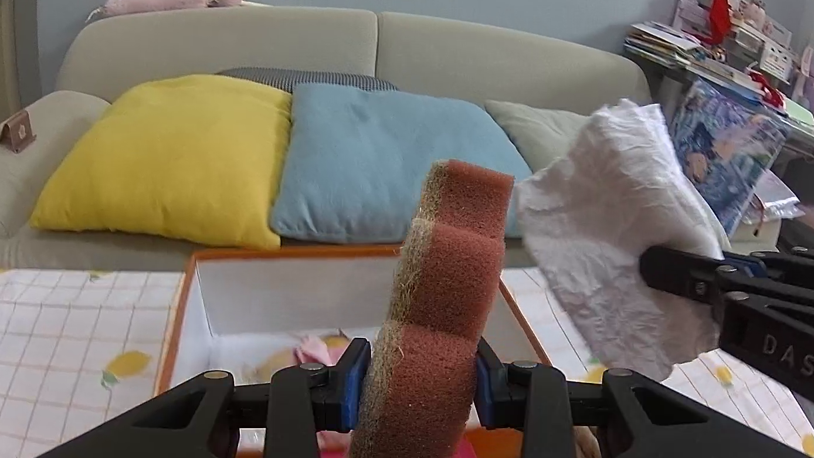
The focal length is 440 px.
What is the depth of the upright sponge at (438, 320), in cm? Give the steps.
True span ≈ 2.9 cm
Edge pixels: (389, 309), (482, 331)
Span in the image = sqrt((482 - 389)^2 + (331 - 309)^2) = 96 px
Distance from the camera = focal length * true span / span in the image = 440 * 2.9 / 96 = 13.3 cm
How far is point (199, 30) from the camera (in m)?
1.010
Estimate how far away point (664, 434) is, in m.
0.064
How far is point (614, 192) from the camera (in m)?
0.173
